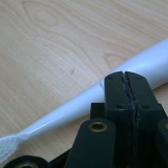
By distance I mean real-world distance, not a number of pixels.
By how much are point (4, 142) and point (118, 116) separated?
0.278 feet

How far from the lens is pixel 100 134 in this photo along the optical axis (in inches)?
2.68

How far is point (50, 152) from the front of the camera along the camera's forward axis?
142 millimetres

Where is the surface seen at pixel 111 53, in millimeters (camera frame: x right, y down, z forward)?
(20, -22, 163)

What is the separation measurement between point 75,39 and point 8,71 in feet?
0.184

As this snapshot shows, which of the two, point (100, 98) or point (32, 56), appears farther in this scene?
point (32, 56)

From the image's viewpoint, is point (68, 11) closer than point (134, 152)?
No

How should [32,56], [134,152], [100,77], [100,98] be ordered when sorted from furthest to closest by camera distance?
[32,56] → [100,77] → [100,98] → [134,152]

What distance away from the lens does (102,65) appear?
0.160 metres

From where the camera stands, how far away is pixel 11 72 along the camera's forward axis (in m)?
0.175

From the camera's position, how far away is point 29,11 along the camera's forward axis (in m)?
0.199

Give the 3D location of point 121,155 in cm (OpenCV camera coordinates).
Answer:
(1.4, 2.5, 7.9)

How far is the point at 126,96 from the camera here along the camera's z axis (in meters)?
0.085

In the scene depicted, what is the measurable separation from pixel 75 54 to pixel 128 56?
0.039m

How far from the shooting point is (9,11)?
0.205m

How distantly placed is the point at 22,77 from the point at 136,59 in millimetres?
85

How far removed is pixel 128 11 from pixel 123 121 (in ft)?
0.405

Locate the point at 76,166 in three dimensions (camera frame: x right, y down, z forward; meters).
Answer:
(-0.002, 0.020, 0.056)

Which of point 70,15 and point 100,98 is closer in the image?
point 100,98

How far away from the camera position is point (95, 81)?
0.156m

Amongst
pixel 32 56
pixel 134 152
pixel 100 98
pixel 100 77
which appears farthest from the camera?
pixel 32 56

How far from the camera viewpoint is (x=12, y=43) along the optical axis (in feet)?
0.617
